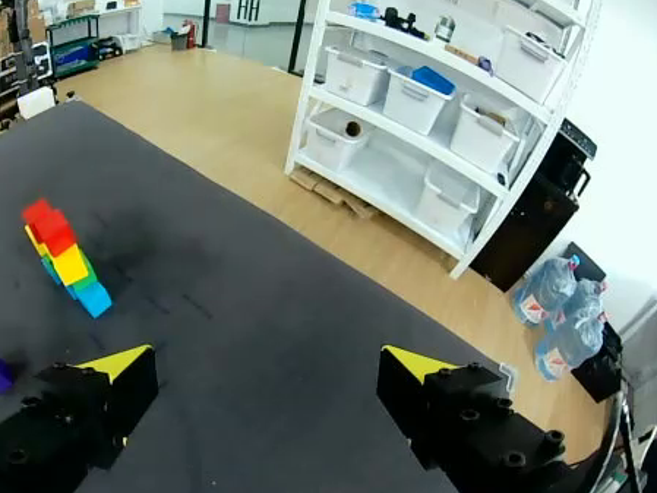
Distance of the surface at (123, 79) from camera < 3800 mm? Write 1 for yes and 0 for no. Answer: 1
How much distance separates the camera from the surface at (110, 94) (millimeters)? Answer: Depth: 1939 mm.
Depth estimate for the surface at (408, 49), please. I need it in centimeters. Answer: About 136.5 cm.
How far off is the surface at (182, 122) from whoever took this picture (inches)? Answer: It's 72.7 in away.
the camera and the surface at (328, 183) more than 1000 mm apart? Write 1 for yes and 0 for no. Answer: 1
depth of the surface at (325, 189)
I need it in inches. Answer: It's about 64.6 in away.
